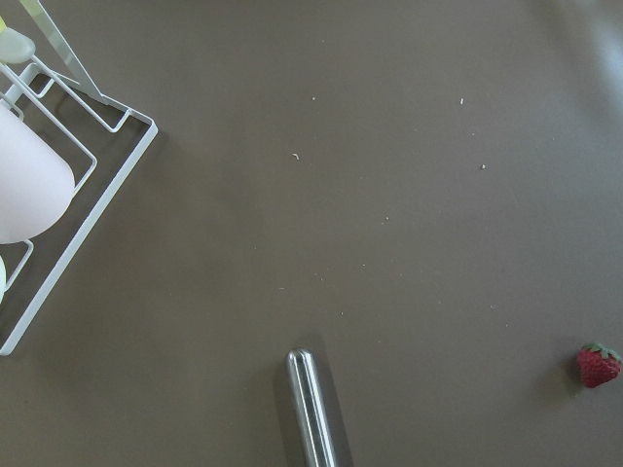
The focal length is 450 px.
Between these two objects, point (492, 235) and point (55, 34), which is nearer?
point (55, 34)

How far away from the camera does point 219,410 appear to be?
1.161 ft

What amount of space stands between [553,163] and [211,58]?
34.6cm

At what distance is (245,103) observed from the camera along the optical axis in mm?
430

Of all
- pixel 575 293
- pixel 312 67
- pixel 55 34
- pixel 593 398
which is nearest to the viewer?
pixel 55 34

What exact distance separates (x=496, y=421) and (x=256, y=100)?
352 mm

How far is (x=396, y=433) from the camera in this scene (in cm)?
35.9

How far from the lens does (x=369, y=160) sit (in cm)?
42.4

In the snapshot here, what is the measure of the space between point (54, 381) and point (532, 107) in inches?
19.56

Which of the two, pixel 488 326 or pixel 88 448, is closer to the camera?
pixel 88 448

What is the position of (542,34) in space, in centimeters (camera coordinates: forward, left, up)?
(47.8, -24.5, 21.4)

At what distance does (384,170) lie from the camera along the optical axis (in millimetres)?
422

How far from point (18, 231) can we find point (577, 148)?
1.577 ft

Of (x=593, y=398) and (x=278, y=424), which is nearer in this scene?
(x=278, y=424)

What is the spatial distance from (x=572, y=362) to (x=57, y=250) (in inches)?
17.49

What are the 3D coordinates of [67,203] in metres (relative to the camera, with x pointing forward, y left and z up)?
(0.304, 0.164, 0.022)

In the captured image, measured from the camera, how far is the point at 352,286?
0.389 m

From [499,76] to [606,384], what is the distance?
305 millimetres

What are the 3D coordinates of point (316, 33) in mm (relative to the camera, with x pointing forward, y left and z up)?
(459, -5, 206)

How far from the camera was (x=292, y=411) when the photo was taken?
1.172 feet

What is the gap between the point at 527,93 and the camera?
456mm

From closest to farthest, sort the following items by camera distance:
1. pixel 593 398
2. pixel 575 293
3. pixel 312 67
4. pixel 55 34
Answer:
pixel 55 34 < pixel 593 398 < pixel 575 293 < pixel 312 67

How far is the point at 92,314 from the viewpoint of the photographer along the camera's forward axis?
14.46 inches
